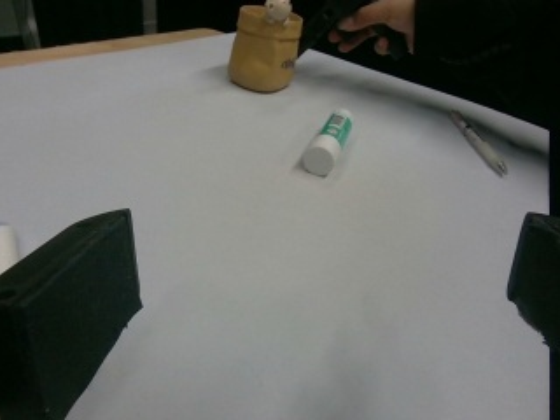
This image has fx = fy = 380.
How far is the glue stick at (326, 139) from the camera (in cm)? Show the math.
True size ≈ 2.3 cm
Edge pixels: (317, 135), (342, 147)
Apparent size = sqrt((342 - 317)^2 + (147 - 135)^2) = 28 px
Distance from the camera = focal length * true size / apparent size = 380 * 2.3 / 28 = 31.2 cm
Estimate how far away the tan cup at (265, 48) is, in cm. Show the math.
True size ≈ 6.9 cm
Edge pixels: (257, 89), (270, 24)
Apparent size = sqrt((270 - 257)^2 + (89 - 24)^2) = 66 px
Distance from the camera = focal length * true size / apparent size = 380 * 6.9 / 66 = 39.7 cm
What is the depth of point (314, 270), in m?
0.22
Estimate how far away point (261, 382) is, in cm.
16.2
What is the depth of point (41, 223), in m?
0.21
